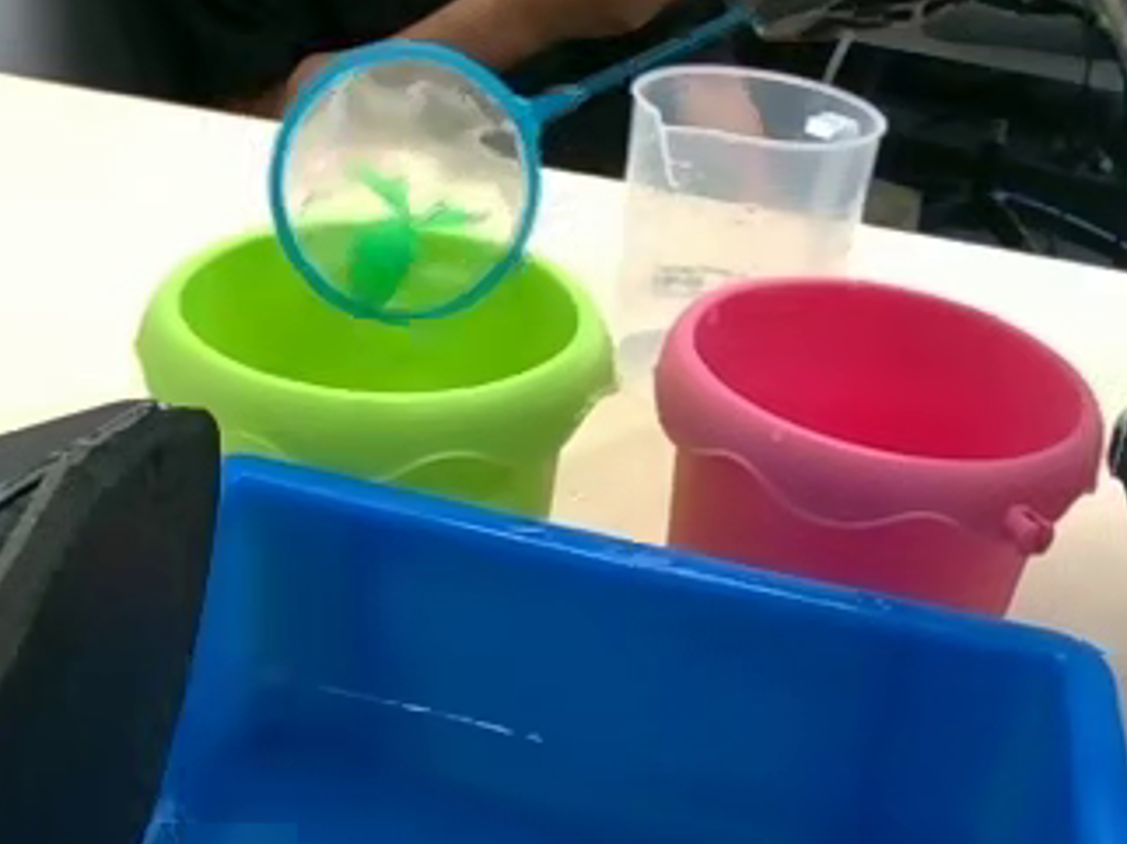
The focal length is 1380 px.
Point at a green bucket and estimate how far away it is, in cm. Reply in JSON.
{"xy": [460, 407], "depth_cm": 30.3}
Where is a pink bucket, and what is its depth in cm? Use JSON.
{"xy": [831, 453], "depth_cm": 30.4}
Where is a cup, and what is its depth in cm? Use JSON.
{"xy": [747, 162], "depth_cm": 43.2}
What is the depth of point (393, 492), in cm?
29.0
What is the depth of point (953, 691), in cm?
26.9
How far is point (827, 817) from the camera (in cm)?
28.8
